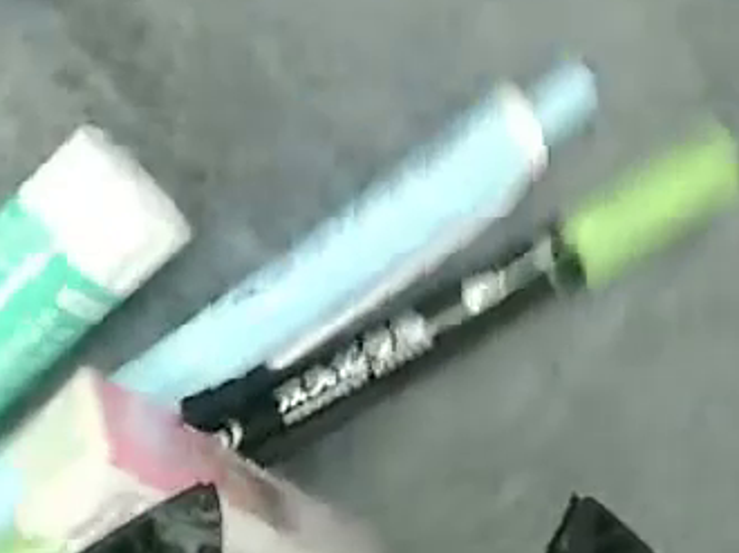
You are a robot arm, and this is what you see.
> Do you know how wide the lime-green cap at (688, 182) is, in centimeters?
roughly 1.1 cm
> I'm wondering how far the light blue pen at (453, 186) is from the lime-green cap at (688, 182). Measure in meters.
roughly 0.036 m
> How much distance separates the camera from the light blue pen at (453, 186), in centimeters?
roughly 14.3 cm
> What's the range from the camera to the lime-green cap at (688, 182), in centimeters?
roughly 14.9 cm
